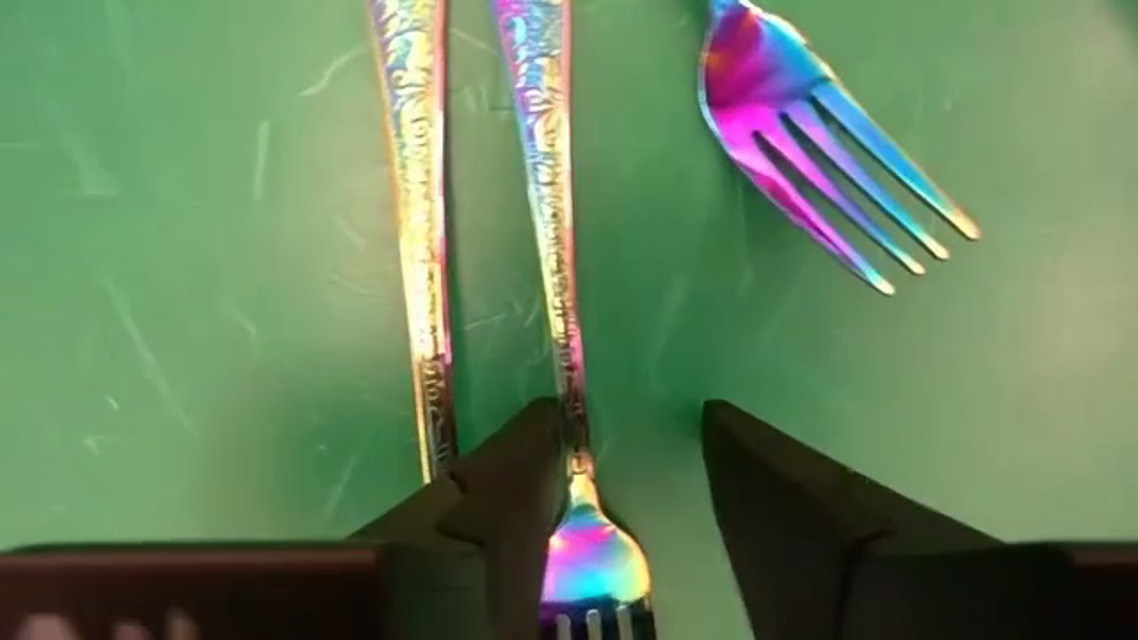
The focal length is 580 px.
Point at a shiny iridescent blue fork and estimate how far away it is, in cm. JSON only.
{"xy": [772, 91], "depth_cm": 9.2}
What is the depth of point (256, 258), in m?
0.092
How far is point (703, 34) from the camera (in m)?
0.093
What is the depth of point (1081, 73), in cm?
9.5
